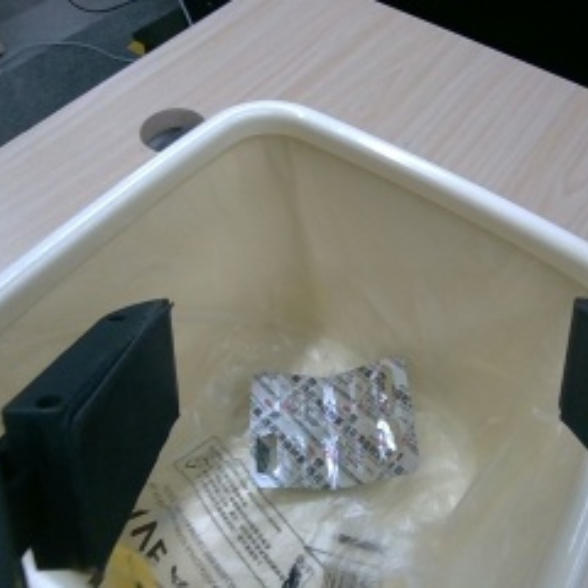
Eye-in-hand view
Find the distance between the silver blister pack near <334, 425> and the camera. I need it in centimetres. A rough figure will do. 26
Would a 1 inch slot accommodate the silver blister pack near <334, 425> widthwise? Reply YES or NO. NO
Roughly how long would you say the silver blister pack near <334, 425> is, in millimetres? 78
